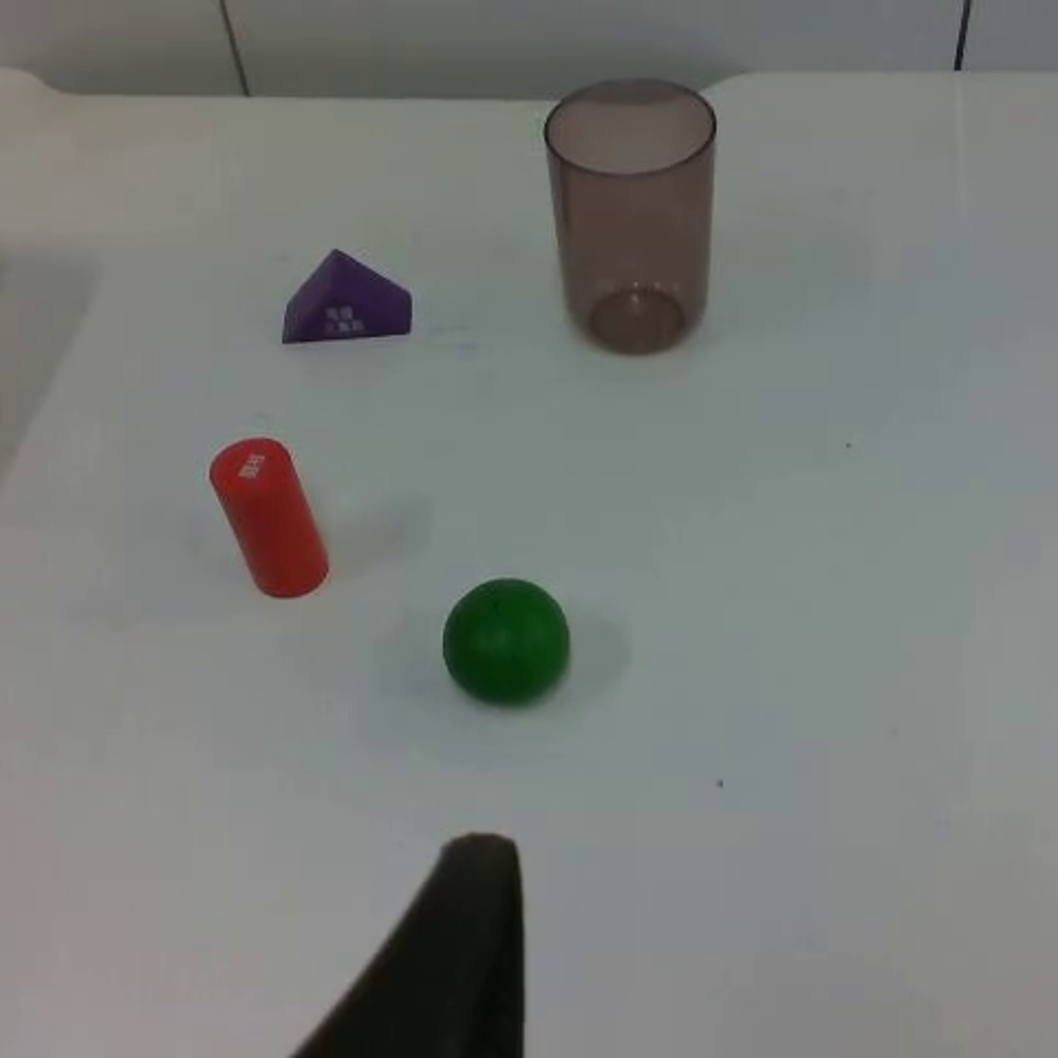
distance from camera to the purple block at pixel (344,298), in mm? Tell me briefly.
The distance between the lens and the purple block at pixel (344,298) is 600 millimeters.
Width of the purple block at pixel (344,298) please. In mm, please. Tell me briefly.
Side to side, the width of the purple block at pixel (344,298) is about 37 millimeters.
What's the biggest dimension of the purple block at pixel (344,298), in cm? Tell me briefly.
Physically, the purple block at pixel (344,298) is about 5.2 centimeters in length.
